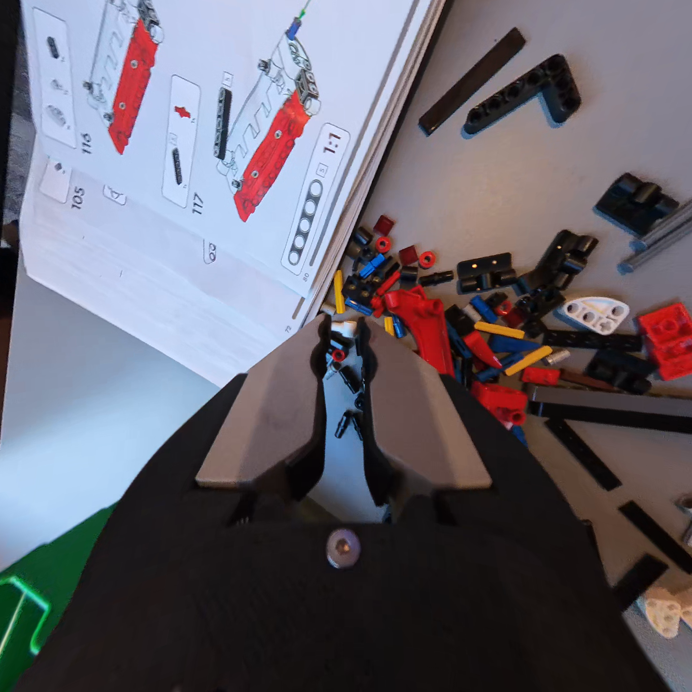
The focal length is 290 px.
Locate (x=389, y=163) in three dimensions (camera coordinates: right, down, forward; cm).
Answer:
(2.1, -9.0, 14.3)

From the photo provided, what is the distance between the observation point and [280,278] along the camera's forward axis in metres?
0.150

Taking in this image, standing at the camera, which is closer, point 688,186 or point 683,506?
point 688,186

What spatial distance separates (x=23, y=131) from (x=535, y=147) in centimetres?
29.6

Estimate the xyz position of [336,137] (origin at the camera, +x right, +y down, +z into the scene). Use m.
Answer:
(-0.004, -0.086, 0.119)

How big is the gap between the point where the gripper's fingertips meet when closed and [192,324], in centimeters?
9.9

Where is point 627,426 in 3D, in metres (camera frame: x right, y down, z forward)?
(0.135, 0.038, 0.139)

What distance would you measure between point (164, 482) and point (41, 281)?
0.227m

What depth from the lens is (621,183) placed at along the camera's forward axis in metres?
0.121

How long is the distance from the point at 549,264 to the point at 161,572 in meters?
0.170

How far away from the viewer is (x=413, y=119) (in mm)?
137

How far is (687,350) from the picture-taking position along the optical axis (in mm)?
131

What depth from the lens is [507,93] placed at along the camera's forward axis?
123 millimetres

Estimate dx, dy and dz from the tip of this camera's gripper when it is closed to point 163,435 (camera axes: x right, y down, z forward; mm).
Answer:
(-131, 79, 56)

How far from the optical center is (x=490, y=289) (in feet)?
0.473

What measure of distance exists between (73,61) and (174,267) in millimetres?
107

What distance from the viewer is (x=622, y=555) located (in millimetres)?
160

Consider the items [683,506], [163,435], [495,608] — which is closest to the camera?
[495,608]

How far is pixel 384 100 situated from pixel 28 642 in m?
0.356

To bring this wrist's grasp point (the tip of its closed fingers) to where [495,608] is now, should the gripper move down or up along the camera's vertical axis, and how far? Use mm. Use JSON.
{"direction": "down", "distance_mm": 54}

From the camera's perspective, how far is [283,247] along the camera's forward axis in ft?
0.474

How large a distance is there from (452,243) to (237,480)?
0.138 metres

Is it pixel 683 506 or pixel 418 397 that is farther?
pixel 683 506

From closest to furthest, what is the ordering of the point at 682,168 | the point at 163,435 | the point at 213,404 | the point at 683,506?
the point at 213,404 < the point at 682,168 < the point at 683,506 < the point at 163,435

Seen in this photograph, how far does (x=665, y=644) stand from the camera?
0.165 metres

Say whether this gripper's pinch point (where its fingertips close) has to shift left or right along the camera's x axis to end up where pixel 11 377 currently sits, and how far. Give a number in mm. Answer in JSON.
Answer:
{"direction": "left", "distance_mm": 262}
